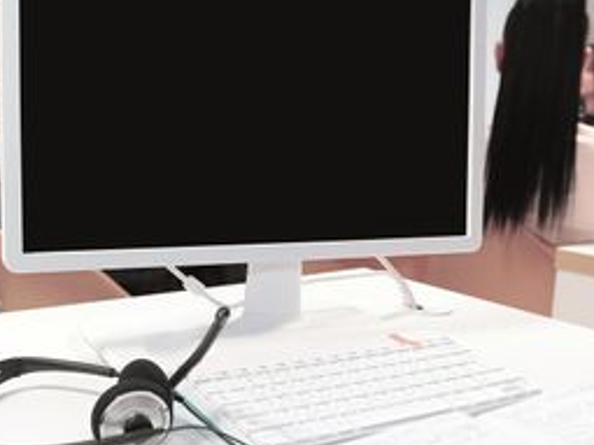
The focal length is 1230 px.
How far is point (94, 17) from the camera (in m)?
1.12
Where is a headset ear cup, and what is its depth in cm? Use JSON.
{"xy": [133, 411], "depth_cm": 96.7}
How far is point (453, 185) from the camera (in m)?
1.32
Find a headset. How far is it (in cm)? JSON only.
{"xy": [110, 415], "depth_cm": 96.6}
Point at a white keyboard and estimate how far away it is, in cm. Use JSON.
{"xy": [352, 392], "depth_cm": 105.9}
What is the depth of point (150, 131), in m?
1.16
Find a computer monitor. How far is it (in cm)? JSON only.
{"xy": [231, 106], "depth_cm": 119.9}
